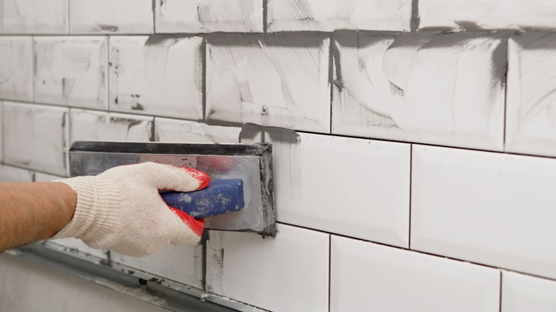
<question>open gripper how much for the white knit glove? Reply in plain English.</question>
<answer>A gripper closing on the white knit glove needs an opening of about 9.9 cm.</answer>
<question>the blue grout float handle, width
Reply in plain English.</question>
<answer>The span of the blue grout float handle from edge to edge is 3.9 cm.</answer>
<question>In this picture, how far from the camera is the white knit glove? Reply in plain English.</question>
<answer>In this image, the depth of the white knit glove is roughly 100.2 cm.</answer>
